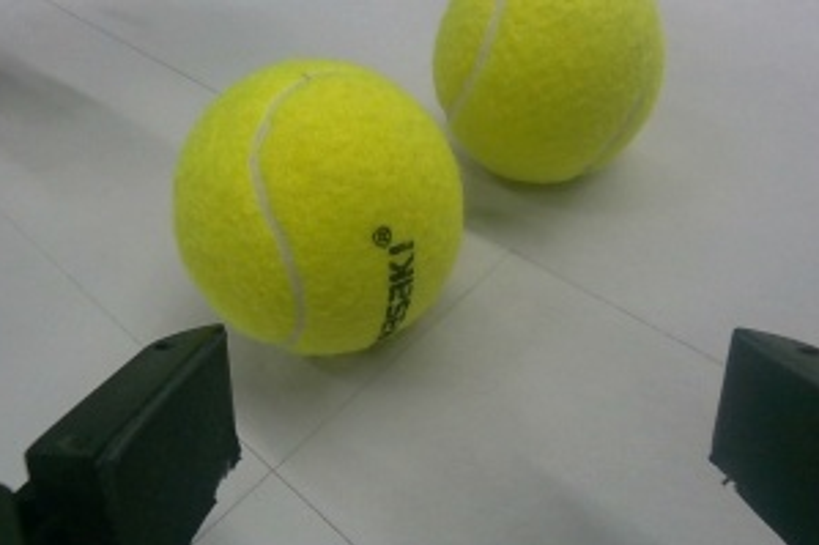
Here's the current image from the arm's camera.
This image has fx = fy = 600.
Question: Looking at the tennis ball at (x=319, y=187), how wide is it, in cm?
Answer: 6 cm.

